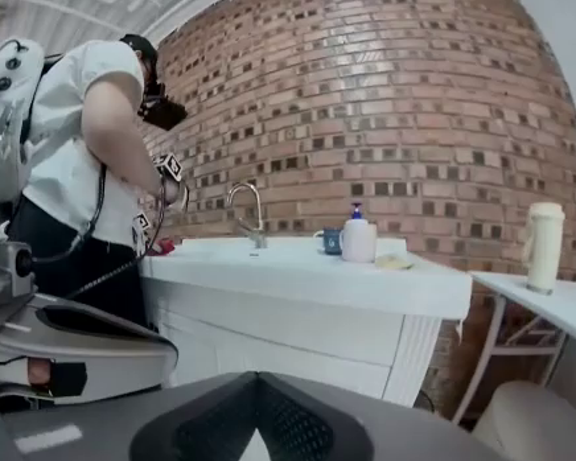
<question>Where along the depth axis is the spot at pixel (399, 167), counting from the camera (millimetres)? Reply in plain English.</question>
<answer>622 millimetres.</answer>
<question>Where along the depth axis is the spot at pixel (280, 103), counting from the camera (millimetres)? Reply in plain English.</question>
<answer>774 millimetres.</answer>
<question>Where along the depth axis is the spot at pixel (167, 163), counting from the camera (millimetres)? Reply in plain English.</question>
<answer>481 millimetres.</answer>
